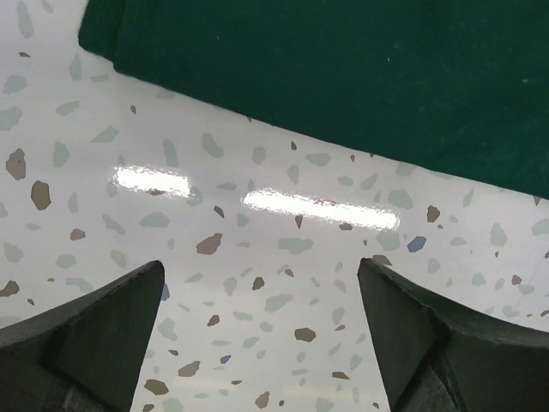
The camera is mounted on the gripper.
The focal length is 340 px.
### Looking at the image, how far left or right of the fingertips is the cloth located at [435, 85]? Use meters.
0.111 to the right

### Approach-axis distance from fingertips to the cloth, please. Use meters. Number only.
0.123

